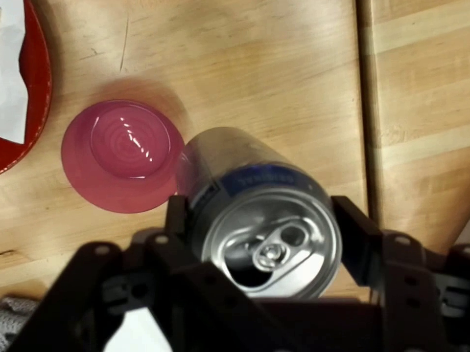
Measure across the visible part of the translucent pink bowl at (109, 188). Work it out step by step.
True size ≈ 11.3 cm
Edge pixels: (111, 211), (130, 101)
Size in pixels = √((130 − 111)² + (211 − 101)²) = 112 px
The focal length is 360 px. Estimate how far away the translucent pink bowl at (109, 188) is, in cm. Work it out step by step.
Distance = focal length × true size ÷ size in pixels = 360 × 11.3 ÷ 112 = 36.3 cm
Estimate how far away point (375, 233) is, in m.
0.13
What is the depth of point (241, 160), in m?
0.16
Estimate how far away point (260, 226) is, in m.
0.14
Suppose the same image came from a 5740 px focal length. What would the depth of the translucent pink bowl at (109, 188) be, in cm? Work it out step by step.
Distance = focal length × true size ÷ size in pixels = 5740 × 11.3 ÷ 112 = 579.1 cm
